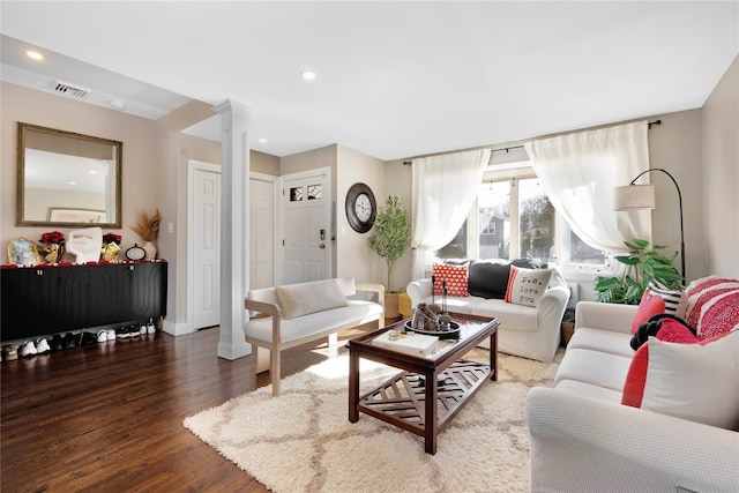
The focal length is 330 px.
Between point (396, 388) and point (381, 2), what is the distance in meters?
2.30

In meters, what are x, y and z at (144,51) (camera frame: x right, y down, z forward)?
(-1.50, -1.30, 2.21)

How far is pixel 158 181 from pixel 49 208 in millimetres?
1075

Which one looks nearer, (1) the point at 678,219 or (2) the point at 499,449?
(2) the point at 499,449

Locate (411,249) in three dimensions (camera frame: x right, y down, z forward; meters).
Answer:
(0.63, 0.05, 4.96)

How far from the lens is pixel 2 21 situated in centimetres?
190

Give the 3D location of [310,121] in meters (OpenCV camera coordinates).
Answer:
(-0.63, -1.33, 3.53)

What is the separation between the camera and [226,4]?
1.77 m

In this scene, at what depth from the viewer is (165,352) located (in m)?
3.24

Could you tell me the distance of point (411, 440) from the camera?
70.6 inches

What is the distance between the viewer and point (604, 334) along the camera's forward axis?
230 cm

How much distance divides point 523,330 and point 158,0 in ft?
11.6

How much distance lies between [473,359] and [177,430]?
2323mm

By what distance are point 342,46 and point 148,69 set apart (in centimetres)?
149

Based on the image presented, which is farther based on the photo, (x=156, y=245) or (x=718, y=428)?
(x=156, y=245)

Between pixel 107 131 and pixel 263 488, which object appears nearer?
pixel 263 488

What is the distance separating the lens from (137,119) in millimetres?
4121

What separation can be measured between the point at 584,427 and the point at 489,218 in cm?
376

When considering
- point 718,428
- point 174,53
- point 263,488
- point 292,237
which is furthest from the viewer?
point 292,237

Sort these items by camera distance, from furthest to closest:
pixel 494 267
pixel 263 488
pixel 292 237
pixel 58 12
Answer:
pixel 292 237 → pixel 494 267 → pixel 58 12 → pixel 263 488

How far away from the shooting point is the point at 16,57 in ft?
9.20

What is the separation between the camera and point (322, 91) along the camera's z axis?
9.21 feet

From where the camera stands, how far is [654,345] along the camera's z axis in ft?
3.38
